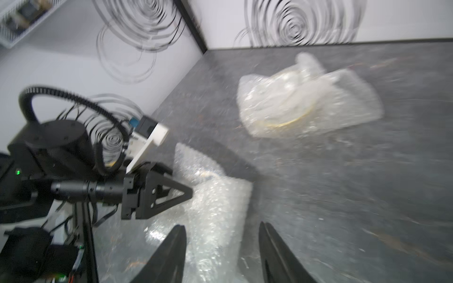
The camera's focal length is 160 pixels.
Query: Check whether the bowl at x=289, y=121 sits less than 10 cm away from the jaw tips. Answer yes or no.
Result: no
